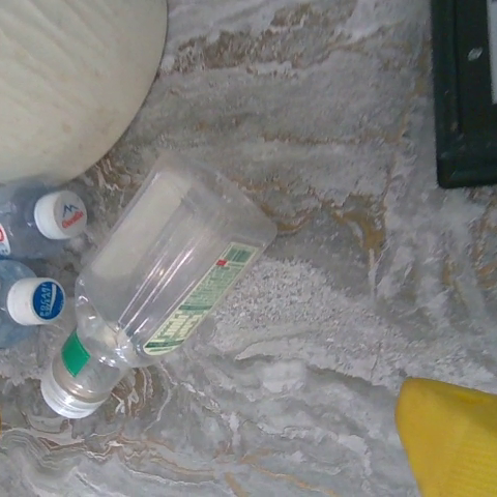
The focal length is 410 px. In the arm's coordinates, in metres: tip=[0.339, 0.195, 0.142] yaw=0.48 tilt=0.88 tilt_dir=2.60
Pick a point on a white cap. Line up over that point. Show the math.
White cap: at (60, 211)
Going straight down, the gripper lands at: (335, 378)
Offset right in the image: about -0.154 m
Offset up in the image: about 0.106 m
Image right, in the arm's axes = (cos(yaw), sin(yaw)) = (cos(0.48), sin(0.48)) = (0.887, 0.462)
Image up, in the arm's axes = (-sin(yaw), cos(yaw)) = (-0.462, 0.887)
Move = offset right * image right + offset up * image up = -0.154 * (0.887, 0.462) + 0.106 * (-0.462, 0.887) = (-0.186, 0.023) m
Target = tip + move = (0.339, 0.195) + (-0.186, 0.023) = (0.153, 0.218) m
Distance to move = sqrt((-0.186)^2 + 0.023^2) = 0.187 m
Lined up already (within 0.02 m)? 0.187 >= 0.02, so no
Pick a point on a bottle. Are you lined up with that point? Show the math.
Bottle: at (188, 235)
Going straight down, the gripper lands at: (335, 378)
Offset right in the image: about -0.040 m
Offset up in the image: about 0.062 m
Image right, in the arm's axes = (cos(yaw), sin(yaw)) = (cos(0.48), sin(0.48)) = (0.887, 0.462)
Image up, in the arm's axes = (-sin(yaw), cos(yaw)) = (-0.462, 0.887)
Move = offset right * image right + offset up * image up = -0.040 * (0.887, 0.462) + 0.062 * (-0.462, 0.887) = (-0.064, 0.037) m
Target = tip + move = (0.339, 0.195) + (-0.064, 0.037) = (0.275, 0.232) m
Distance to move = sqrt((-0.064)^2 + 0.037^2) = 0.074 m
Lined up (within 0.02 m)? 0.074 >= 0.02, so no
